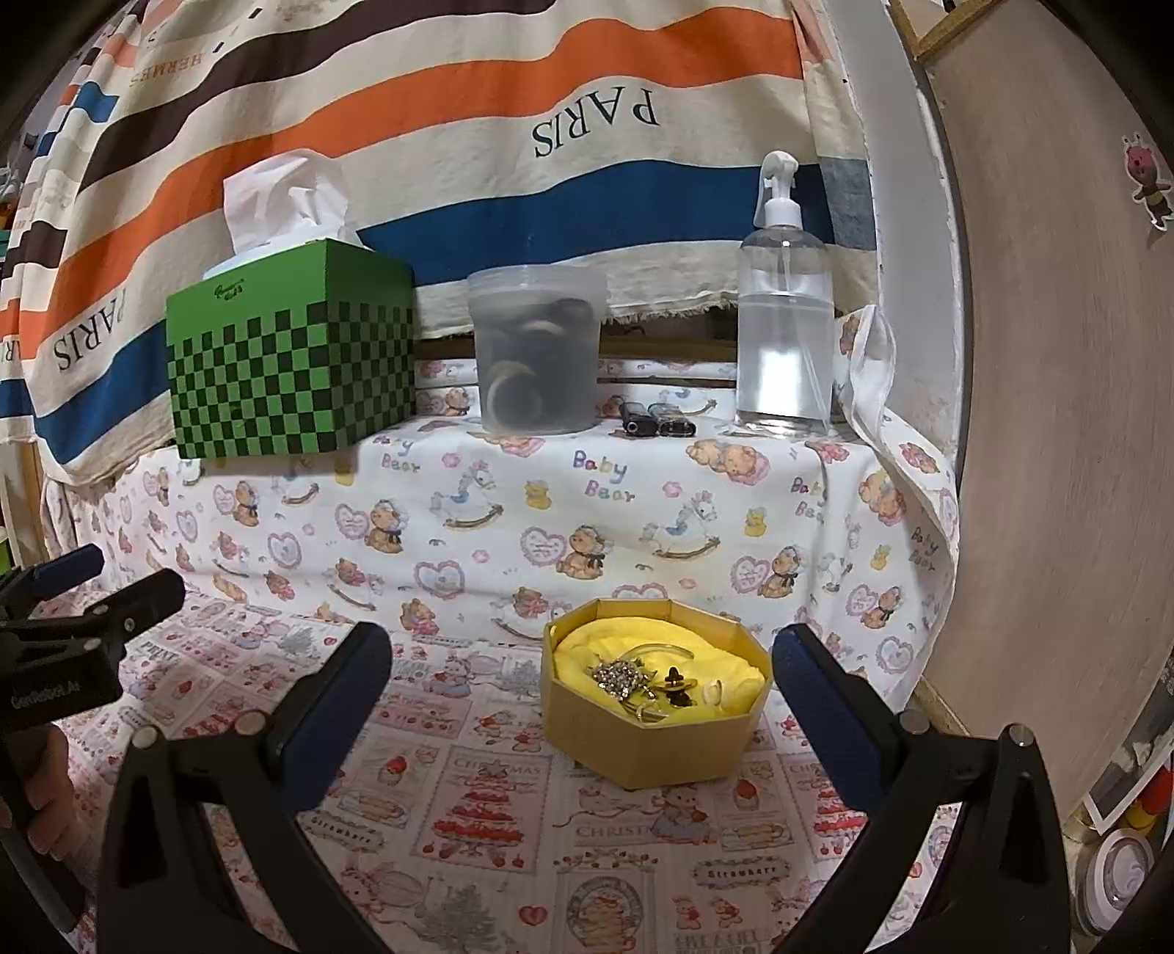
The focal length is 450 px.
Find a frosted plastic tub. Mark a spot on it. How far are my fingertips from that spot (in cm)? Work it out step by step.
Where the fingertips would meet: pixel (587, 618), depth ~ 12.9 cm
Frosted plastic tub: pixel (536, 316), depth ~ 24.7 cm
Ahead = object depth - fingertip depth = 24.7 - 12.9 = 11.8 cm
Right of the fingertips ~ -2.9 cm
Down from the fingertips ~ -14.1 cm
Distance = sqrt(ahead**2 + right**2 + down**2) = sqrt(11.8**2 + (-2.9)**2 + (-14.1)**2) = 18.6 cm
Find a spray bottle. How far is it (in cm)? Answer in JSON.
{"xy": [784, 266], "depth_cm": 25.1}
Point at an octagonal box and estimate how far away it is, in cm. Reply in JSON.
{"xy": [633, 753], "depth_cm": 16.4}
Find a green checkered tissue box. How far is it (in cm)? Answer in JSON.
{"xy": [291, 349], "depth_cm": 21.9}
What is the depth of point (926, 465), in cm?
23.2
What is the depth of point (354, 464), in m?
0.262
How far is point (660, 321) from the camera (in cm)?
40.7
